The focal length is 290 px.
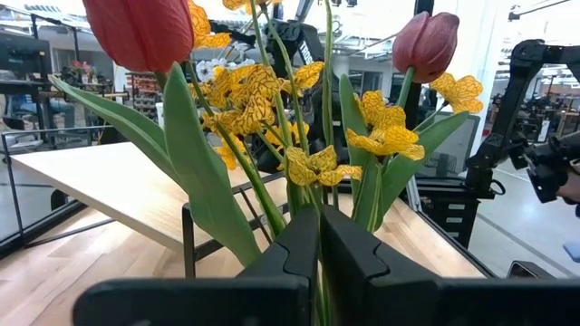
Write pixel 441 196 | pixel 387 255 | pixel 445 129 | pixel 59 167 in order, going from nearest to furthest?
pixel 387 255, pixel 445 129, pixel 59 167, pixel 441 196

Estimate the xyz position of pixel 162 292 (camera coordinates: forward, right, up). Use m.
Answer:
(0.034, -0.015, -0.015)

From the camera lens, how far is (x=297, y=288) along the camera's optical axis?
0.113 feet

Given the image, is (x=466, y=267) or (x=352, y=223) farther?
(x=466, y=267)

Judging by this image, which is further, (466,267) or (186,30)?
(466,267)

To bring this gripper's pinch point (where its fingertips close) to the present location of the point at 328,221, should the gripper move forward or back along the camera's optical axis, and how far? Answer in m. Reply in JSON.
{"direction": "back", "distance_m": 0.021}

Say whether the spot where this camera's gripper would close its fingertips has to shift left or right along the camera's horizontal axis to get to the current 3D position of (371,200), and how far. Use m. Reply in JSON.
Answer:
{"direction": "right", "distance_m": 0.029}

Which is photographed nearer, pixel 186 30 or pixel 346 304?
pixel 346 304

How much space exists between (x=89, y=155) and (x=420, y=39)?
492 mm

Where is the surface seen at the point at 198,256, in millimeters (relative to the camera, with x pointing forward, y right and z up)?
(222, -72, -68)

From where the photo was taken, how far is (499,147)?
0.76 metres

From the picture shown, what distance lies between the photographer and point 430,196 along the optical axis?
0.84m

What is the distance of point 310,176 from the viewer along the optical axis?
11.7 centimetres

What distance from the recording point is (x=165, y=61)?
95mm

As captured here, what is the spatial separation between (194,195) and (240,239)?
2.8 centimetres

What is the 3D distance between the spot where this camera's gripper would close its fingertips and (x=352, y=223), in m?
0.02

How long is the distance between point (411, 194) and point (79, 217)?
74.7 cm

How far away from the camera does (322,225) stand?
0.09 meters

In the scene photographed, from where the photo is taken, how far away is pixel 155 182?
14.07 inches

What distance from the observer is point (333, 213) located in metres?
0.10

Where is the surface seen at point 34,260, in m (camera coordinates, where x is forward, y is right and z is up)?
(0.429, -0.381, -0.139)

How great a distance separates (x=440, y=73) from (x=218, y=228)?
0.530ft

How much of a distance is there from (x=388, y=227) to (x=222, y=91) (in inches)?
22.32

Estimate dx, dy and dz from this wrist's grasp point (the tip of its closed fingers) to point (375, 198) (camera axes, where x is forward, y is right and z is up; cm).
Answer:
(3.8, 3.2, 0.3)

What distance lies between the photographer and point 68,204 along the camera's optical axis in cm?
57.7

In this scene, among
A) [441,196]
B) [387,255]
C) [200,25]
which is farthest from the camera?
[441,196]
